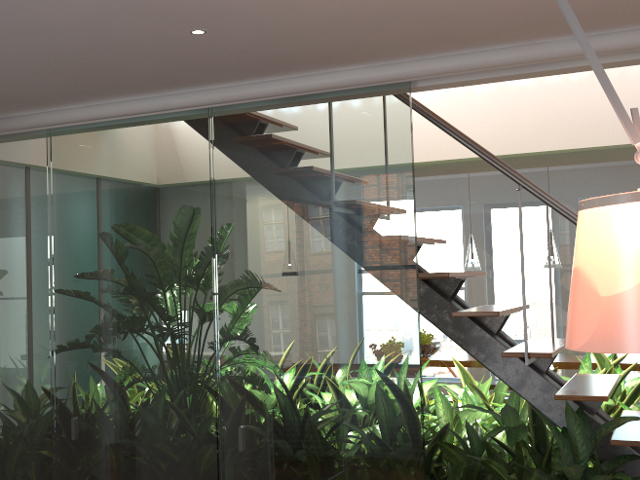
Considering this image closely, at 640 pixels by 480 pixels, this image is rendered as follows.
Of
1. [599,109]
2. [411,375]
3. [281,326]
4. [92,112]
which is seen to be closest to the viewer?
[411,375]

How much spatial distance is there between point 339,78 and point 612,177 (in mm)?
2717

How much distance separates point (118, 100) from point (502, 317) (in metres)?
1.99

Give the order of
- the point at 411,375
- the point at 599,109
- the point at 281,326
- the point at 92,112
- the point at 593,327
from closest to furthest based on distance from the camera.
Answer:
the point at 593,327
the point at 411,375
the point at 281,326
the point at 92,112
the point at 599,109

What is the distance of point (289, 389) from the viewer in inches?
143

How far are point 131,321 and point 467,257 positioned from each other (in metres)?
2.68

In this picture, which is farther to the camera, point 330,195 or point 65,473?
point 65,473

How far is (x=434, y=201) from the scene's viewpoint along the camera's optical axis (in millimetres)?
5966

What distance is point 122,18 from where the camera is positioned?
2695 millimetres

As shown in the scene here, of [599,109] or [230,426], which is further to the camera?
[599,109]

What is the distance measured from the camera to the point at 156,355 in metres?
3.89

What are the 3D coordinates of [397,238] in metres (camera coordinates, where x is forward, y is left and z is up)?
(3.48, -0.31, 0.01)

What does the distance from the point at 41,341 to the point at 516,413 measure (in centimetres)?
231

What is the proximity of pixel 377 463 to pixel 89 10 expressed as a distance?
2052 mm

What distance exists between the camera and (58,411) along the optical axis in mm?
4092

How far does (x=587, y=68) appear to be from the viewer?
10.9 ft

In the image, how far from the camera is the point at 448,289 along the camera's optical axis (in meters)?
3.98

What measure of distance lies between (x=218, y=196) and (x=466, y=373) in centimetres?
238

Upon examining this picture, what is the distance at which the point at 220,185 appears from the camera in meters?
3.79

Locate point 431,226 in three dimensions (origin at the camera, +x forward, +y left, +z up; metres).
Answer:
(5.97, -0.76, 0.09)

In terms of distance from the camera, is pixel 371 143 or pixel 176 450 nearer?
pixel 371 143

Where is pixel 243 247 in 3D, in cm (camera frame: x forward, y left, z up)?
(374, 33, -3)

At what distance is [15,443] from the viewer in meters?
4.23
